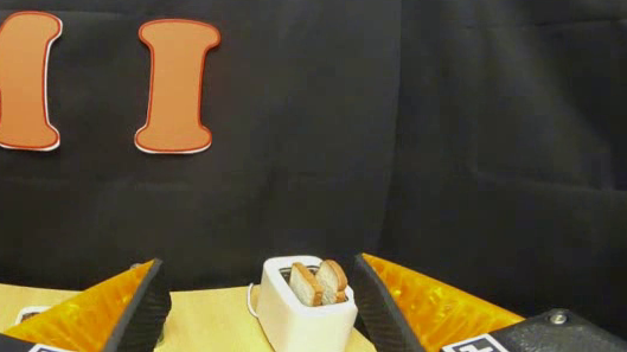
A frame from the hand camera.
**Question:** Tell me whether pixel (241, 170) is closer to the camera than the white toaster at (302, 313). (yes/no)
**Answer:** No

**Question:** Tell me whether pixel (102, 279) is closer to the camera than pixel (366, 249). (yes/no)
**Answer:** Yes

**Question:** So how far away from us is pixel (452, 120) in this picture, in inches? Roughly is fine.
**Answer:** About 34 inches

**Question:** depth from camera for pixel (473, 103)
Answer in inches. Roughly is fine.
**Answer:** About 32 inches

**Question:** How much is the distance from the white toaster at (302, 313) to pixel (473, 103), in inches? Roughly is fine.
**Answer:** About 24 inches

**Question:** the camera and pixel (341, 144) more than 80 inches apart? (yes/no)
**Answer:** No

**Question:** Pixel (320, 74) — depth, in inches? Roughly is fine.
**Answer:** About 33 inches

